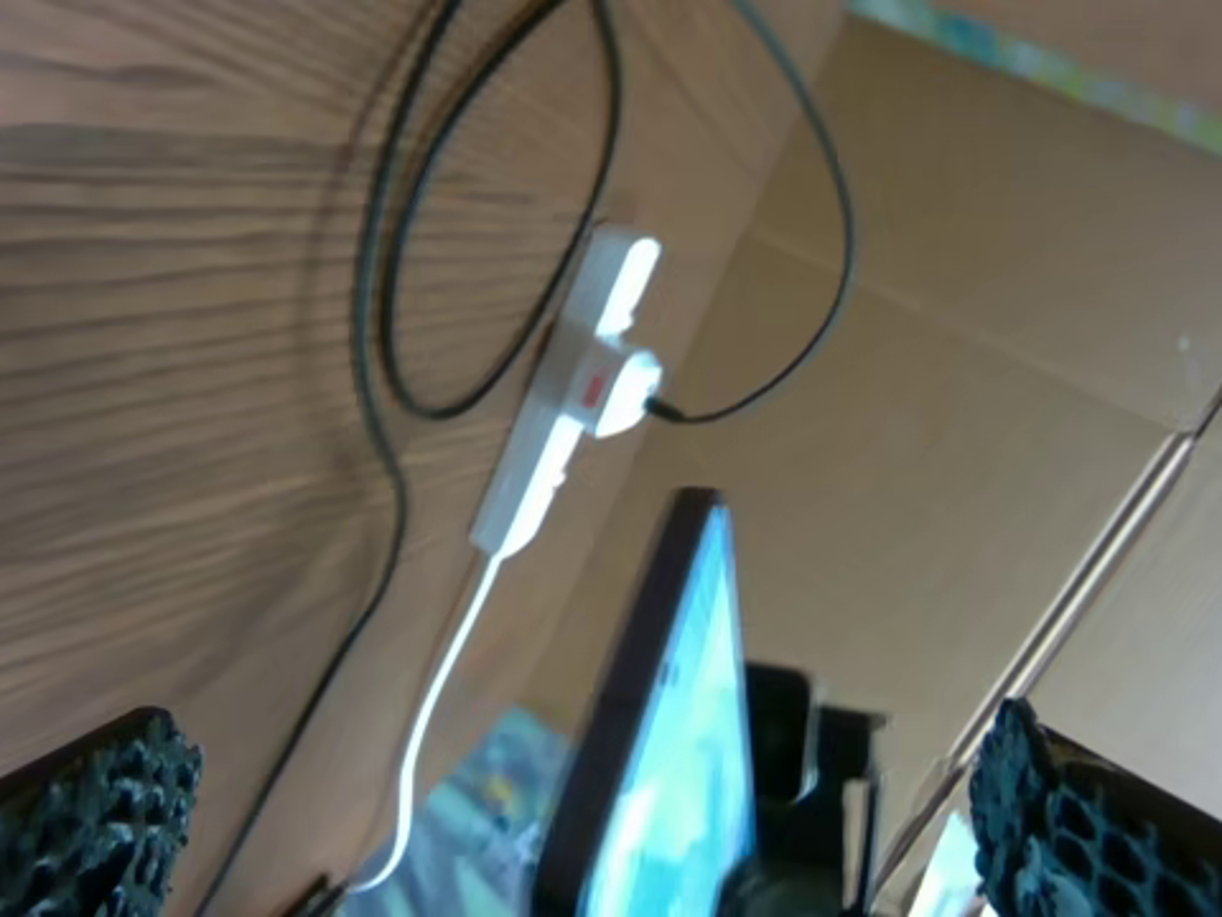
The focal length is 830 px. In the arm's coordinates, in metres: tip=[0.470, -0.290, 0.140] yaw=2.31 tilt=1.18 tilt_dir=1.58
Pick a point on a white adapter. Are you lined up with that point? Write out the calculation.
White adapter: pixel (596, 380)
Spot straight below the gripper: left of the image
Error right in the image ≈ 0.193 m
Error up in the image ≈ -0.280 m
Image right, in the arm's axes = (cos(yaw), sin(yaw)) = (cos(2.31), sin(2.31)) = (-0.674, 0.739)
Image up, in the arm's axes = (-sin(yaw), cos(yaw)) = (-0.739, -0.674)
Move = error right · image right + error up · image up = 0.193 · (-0.674, 0.739) + (-0.280) · (-0.739, -0.674) = (0.077, 0.331) m
Target = tip + move = (0.470, -0.290) + (0.077, 0.331) = (0.547, 0.041) m
Length of the move = √(0.077² + 0.331²) = 0.340 m
Lined up (within 0.02 m)? 0.340 ≥ 0.02, so no
